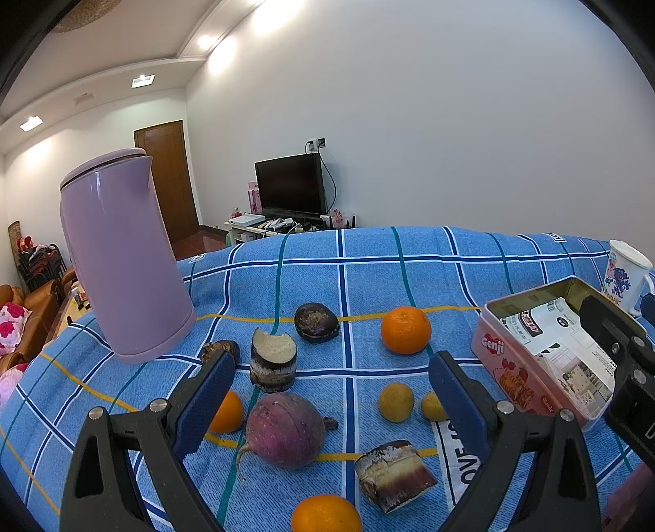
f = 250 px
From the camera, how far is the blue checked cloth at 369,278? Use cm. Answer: 33.1 cm, roughly.
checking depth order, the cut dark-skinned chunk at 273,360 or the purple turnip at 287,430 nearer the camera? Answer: The purple turnip is closer to the camera.
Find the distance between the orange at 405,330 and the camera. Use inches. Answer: The camera is 8.9 in from the orange at 405,330.
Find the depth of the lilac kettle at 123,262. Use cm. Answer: Depth: 20.5 cm.
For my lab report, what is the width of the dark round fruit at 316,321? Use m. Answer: Roughly 0.050 m.
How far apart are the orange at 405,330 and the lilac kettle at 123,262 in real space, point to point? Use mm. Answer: I get 303 mm.
